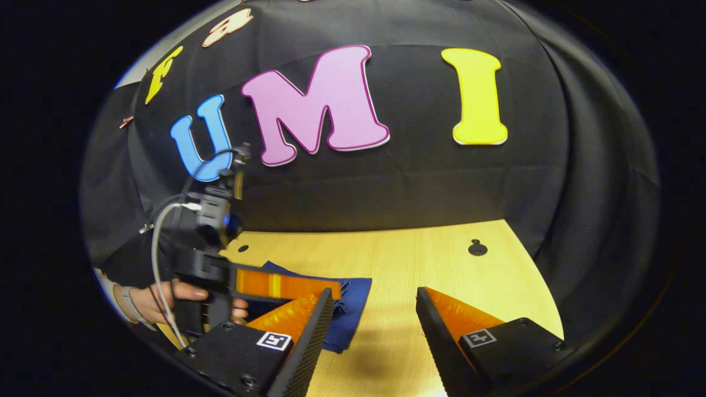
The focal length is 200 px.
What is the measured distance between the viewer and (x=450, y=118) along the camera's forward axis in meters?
0.368

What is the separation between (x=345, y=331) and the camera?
28.5 cm

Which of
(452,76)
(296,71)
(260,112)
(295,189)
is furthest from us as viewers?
(295,189)

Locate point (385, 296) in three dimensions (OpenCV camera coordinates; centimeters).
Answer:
(6.6, 23.4, 36.3)

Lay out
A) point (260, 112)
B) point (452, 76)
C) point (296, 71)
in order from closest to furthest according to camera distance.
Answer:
point (452, 76) → point (296, 71) → point (260, 112)

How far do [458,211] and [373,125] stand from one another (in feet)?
1.212

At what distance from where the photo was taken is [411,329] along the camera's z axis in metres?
0.264

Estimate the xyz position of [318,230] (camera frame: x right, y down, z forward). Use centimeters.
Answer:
(-12.0, 12.4, 66.9)

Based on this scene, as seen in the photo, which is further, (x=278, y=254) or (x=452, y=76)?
(x=278, y=254)

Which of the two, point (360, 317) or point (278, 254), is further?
point (278, 254)

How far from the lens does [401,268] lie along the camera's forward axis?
43.7 centimetres

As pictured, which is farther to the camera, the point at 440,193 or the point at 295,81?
the point at 440,193

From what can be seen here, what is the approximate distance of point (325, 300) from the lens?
0.123 metres

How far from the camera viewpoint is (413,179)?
0.484 meters

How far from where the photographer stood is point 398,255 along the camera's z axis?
490 mm

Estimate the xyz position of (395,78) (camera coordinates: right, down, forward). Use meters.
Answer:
(0.086, -0.296, 0.344)

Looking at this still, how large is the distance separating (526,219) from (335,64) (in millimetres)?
777

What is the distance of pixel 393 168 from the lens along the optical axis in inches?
18.64

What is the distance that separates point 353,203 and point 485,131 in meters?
0.422

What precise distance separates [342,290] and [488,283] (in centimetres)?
32.5

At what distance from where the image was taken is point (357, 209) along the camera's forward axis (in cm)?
58.1

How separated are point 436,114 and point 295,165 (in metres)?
0.390

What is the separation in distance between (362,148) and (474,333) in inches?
17.69
